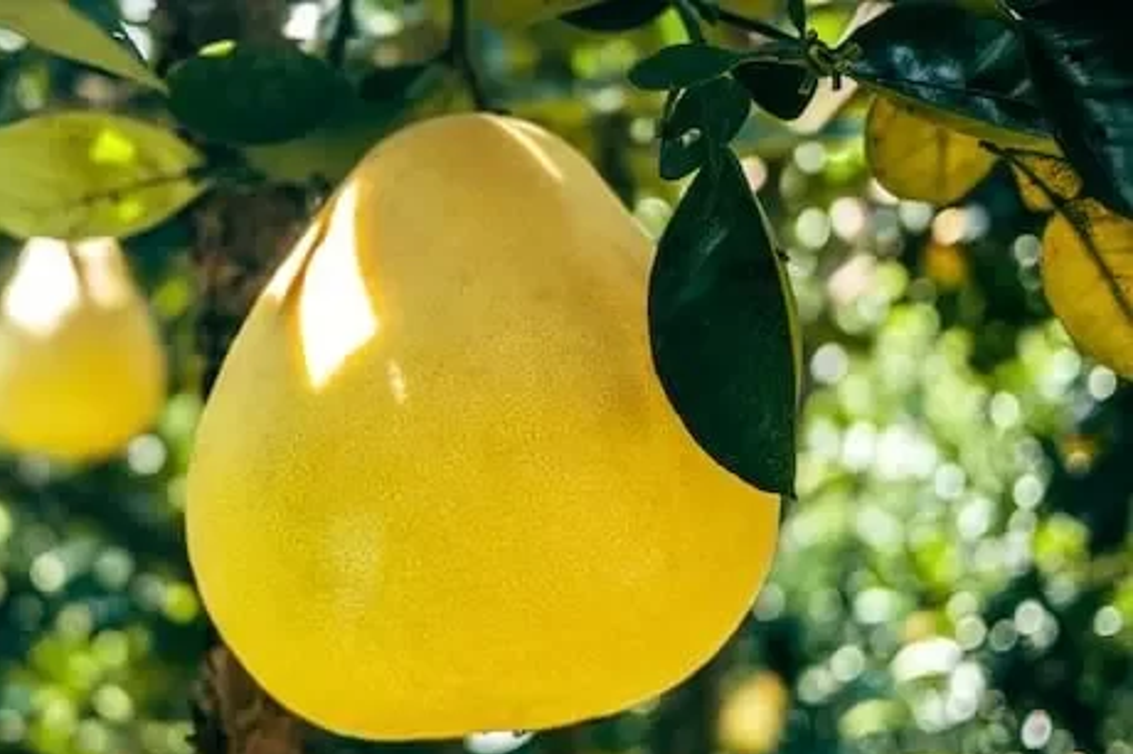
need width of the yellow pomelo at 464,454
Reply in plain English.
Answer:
In reality, the yellow pomelo at 464,454 is 163 mm wide.
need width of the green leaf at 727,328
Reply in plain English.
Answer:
In reality, the green leaf at 727,328 is 37 mm wide.
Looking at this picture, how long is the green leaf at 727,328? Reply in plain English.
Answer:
Taking its longest dimension, the green leaf at 727,328 measures about 84 mm.
